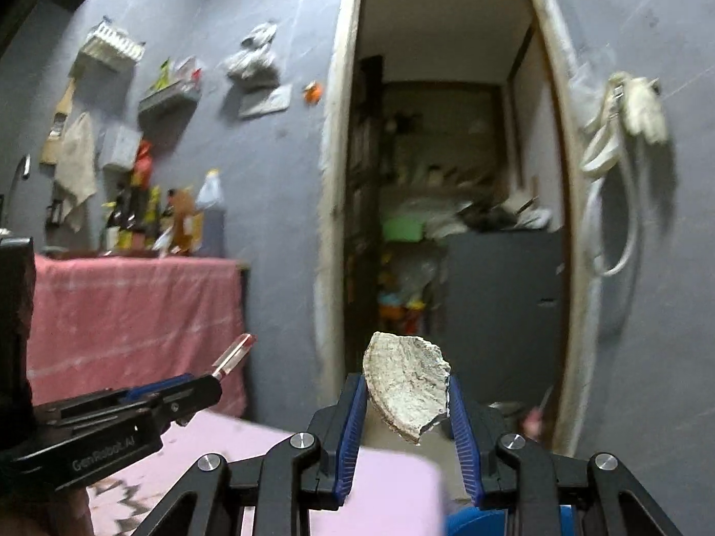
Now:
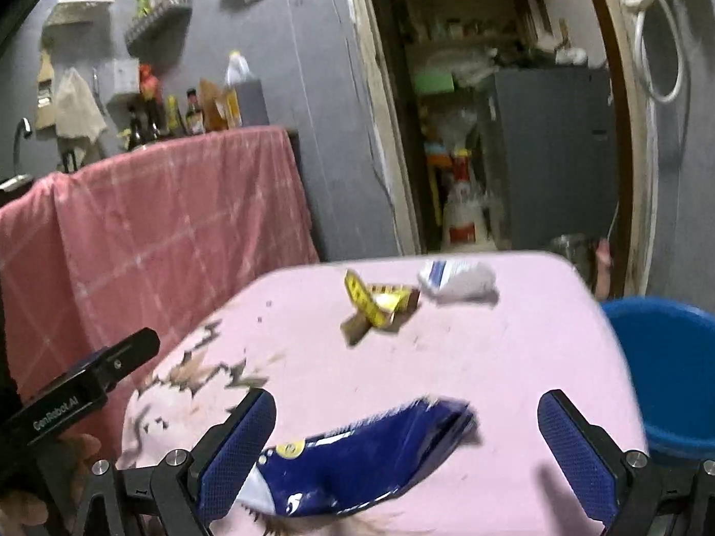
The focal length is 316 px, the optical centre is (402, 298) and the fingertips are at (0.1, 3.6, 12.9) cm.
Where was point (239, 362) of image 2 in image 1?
[135, 485]
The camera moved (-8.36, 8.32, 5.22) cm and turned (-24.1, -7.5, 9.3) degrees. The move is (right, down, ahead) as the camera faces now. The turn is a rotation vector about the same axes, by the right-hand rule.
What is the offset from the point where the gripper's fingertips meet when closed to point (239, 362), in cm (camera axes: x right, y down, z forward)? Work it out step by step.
Same point in image 1: (135, 485)
Lens distortion: too large to triangulate
Depth by eye ≈ 26.8 cm
Right of the camera ≈ -15.6 cm
Down from the camera ≈ 6.1 cm
From the fingertips = (right, down, depth) - fingertips = (-15.6, 6.1, 26.8) - (0.1, 3.6, 12.9) = (-15.7, 2.5, 13.9) cm
Between the fingers? no
